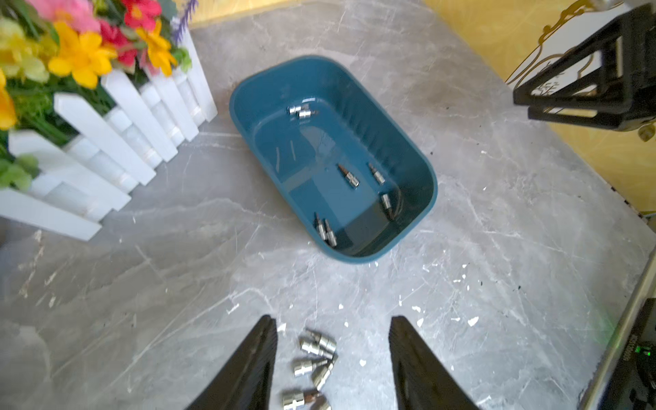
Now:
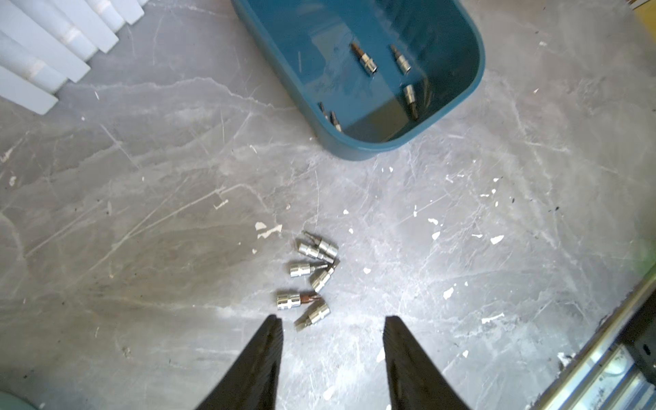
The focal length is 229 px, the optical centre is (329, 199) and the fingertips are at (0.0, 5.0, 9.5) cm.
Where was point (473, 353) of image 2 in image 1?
out of view
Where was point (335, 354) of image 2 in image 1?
out of view
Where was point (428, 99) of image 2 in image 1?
[401, 206]
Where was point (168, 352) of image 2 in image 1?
out of view
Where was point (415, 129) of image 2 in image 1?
[395, 239]
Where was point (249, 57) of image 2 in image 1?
[259, 179]
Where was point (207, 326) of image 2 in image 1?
out of view
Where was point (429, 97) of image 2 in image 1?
[401, 204]
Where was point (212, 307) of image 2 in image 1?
out of view
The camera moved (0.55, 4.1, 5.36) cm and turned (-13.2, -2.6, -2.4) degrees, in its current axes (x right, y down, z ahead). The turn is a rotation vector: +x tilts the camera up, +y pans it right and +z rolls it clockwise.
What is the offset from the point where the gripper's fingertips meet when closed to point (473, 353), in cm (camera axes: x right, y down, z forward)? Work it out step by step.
In image 1: out of view, so can't triangulate
Depth by eye ≈ 22.3 cm
Right of the camera ≈ 14.0 cm
Down from the camera ≈ 14.1 cm
Offset = (right, down, depth) − fingertips = (14.0, 14.1, 22.3) − (0.0, 5.0, 9.5) = (14.0, 9.1, 12.8) cm
Would the fingertips close on that exact spot? no
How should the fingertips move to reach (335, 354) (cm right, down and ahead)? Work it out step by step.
In image 1: out of view, so can't triangulate
Depth by eye ≈ 20.4 cm
Right of the camera ≈ 0.5 cm
Down from the camera ≈ 13.0 cm
Offset = (right, down, depth) − fingertips = (0.5, 13.0, 20.4) − (0.0, 5.0, 9.5) = (0.5, 8.0, 10.9) cm
Would the fingertips close on that exact spot? no
